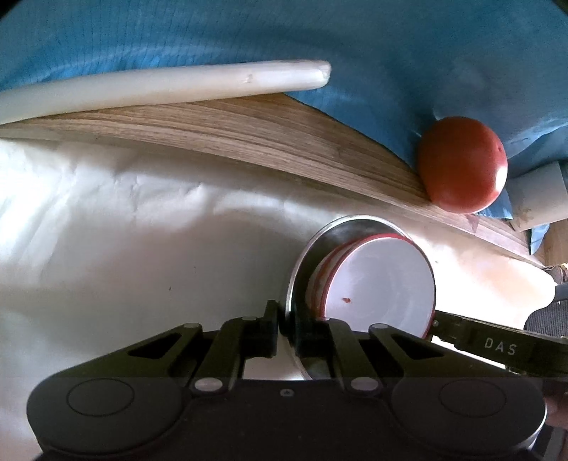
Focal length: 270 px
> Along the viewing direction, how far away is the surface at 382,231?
6.6 inches
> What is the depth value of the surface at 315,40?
5.0 inches
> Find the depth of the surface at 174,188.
6.9 inches
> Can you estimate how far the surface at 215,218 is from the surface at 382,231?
4.5 inches
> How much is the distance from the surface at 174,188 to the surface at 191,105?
2.6 inches
